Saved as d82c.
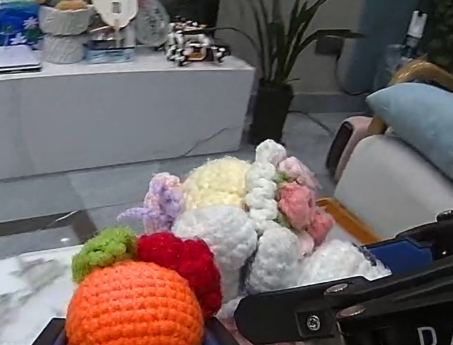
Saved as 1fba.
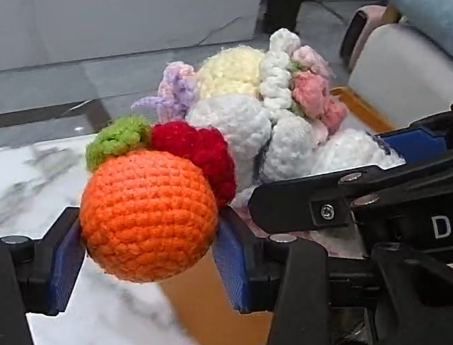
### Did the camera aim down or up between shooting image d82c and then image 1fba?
down

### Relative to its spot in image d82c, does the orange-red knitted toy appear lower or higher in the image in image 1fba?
higher

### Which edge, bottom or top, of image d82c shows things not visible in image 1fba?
top

